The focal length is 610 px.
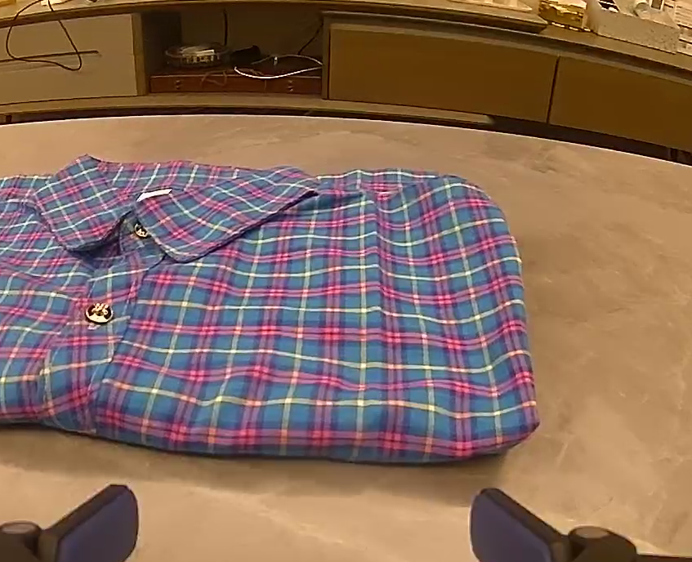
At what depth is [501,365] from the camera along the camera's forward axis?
23.1 cm

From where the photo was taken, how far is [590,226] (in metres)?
0.383

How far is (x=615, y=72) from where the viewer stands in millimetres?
1347

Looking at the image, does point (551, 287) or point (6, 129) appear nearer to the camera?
point (551, 287)

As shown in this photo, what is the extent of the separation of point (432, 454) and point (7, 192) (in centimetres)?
31.3

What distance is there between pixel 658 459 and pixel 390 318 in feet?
0.418

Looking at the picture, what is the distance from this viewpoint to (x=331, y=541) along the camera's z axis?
7.29 inches

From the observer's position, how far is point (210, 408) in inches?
8.32

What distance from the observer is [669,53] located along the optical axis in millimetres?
1445

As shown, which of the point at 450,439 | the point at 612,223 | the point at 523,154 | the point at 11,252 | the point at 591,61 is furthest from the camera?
the point at 591,61

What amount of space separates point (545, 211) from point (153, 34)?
1357mm

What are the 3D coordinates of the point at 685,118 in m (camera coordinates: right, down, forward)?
(0.887, -0.450, 1.387)

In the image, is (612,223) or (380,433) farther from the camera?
(612,223)

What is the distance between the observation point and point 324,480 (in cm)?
20.7

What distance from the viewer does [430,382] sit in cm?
22.3

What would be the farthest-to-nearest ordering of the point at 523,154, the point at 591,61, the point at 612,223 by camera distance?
the point at 591,61 → the point at 523,154 → the point at 612,223

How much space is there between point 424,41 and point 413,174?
114.0 centimetres

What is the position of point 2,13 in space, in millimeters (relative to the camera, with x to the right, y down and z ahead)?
(-925, -780, 1386)

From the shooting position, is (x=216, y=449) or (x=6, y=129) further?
(x=6, y=129)

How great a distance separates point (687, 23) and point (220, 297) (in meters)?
1.787

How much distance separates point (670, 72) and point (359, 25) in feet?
2.591

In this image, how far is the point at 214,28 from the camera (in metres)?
1.573

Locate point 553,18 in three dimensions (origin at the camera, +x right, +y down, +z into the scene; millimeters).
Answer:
(559, -720, 1476)
